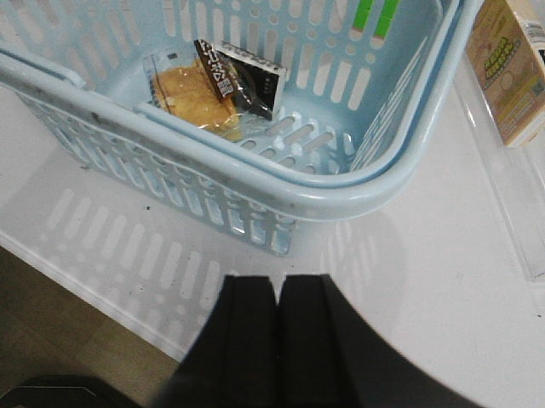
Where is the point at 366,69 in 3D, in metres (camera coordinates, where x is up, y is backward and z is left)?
(0.111, -0.375, -0.086)

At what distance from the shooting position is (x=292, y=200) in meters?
0.195

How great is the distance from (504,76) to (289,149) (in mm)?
231

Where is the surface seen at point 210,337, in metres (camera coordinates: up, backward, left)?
(-0.029, -0.086, 0.012)

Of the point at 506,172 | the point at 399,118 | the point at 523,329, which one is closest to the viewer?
the point at 399,118

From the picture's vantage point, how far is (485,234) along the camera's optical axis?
399 mm

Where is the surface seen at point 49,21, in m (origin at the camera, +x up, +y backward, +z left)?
(0.142, -0.348, 0.181)

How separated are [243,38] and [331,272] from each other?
0.240 metres

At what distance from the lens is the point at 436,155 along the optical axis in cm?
43.7

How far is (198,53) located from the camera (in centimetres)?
37.9

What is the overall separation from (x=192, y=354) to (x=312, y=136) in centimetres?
36.6

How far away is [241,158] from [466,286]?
27.3 cm

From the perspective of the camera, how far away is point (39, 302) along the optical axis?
1105 millimetres

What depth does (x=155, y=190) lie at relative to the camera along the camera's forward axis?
1.203 feet

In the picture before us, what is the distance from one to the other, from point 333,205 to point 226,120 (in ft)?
0.697

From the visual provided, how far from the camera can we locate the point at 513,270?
38.3cm

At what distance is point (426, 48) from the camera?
10.53 inches

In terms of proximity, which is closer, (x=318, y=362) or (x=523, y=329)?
(x=318, y=362)

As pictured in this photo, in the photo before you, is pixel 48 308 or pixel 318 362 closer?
pixel 318 362

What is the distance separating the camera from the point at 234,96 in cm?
38.4

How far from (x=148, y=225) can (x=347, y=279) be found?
0.185m

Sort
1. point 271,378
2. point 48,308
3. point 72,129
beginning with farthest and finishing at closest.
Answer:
point 48,308 > point 72,129 > point 271,378

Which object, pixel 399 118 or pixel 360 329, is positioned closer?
pixel 360 329
